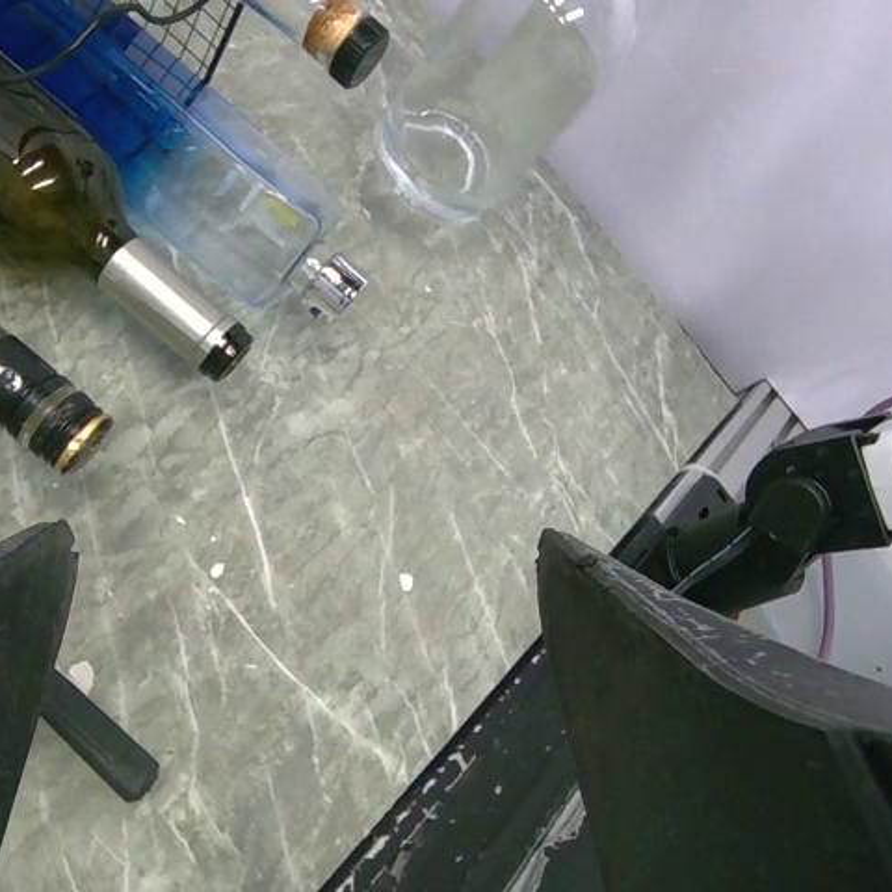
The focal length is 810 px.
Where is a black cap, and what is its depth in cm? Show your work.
Location: (220, 363)
Opposite edges: (210, 377), (246, 329)
Apparent size = √((246 − 210)² + (377 − 329)²) = 60 px
Physical size ≈ 2.6 cm
Depth = focal length × physical size / apparent size = 810 × 2.6 / 60 = 35.1 cm
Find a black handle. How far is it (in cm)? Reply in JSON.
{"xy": [93, 734], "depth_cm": 30.4}
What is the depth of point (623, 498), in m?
0.551
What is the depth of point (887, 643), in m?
0.633
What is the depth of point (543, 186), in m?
0.691
